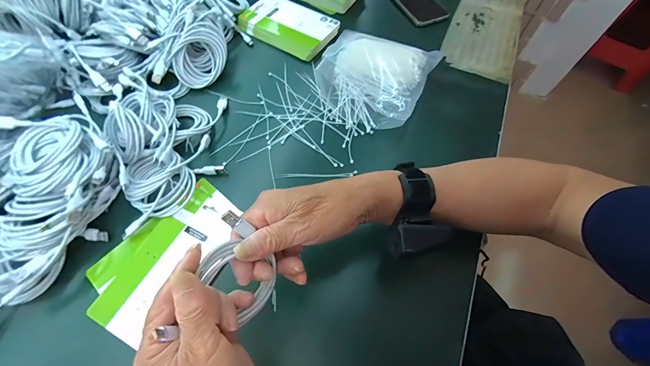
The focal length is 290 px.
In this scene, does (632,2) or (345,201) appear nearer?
(345,201)

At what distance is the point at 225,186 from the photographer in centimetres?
42.7

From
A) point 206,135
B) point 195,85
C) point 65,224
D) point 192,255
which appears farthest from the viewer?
point 195,85

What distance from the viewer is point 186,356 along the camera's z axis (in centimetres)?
20.8

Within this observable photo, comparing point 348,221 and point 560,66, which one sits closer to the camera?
point 348,221

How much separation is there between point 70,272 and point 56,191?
0.101 meters

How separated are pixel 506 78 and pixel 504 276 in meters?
0.700

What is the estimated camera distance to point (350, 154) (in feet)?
1.436

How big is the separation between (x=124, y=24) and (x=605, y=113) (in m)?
1.746

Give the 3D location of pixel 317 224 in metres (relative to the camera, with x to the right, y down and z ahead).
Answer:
(-0.007, 0.037, 0.260)

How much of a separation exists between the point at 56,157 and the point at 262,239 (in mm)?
290

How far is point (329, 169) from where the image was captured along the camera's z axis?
429 millimetres

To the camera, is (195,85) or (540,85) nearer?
(195,85)

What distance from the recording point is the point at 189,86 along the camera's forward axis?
0.491 metres

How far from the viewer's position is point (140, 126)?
0.396m

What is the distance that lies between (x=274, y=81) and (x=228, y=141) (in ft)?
0.457

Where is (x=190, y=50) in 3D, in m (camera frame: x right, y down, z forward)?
(-0.234, -0.231, 0.510)

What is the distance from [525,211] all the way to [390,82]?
0.930 ft

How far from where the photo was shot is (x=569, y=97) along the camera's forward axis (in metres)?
1.334

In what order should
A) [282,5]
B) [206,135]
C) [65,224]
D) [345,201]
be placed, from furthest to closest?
[282,5], [206,135], [65,224], [345,201]

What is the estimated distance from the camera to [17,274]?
312 mm

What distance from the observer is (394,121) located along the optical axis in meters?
0.433

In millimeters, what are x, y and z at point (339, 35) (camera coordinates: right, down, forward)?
(27, -280, 555)
